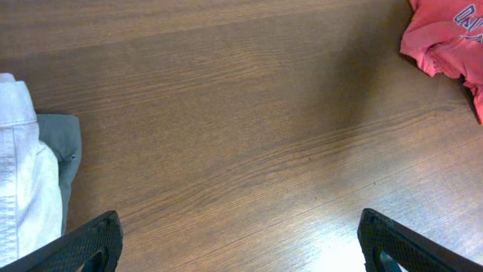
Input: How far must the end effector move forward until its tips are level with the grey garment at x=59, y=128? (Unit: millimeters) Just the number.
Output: 203
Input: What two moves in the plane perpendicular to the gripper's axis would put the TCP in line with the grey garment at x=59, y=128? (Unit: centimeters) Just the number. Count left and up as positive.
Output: [22.7, -5.1]
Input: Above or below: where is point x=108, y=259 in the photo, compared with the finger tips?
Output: below
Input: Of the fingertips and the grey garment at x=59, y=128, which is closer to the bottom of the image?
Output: the fingertips
